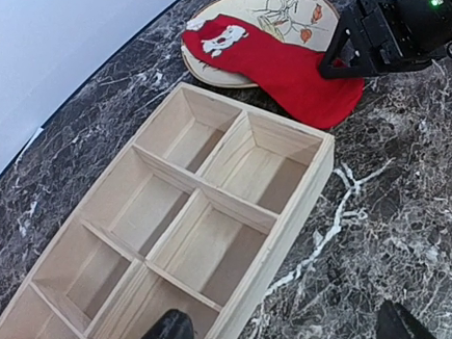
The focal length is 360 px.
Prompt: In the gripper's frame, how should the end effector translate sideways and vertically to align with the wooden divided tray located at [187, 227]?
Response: 7.6 cm left, 9.8 cm down

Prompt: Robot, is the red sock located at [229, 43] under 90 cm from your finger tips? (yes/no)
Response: yes

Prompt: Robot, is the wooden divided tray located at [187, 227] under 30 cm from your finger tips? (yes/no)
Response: yes

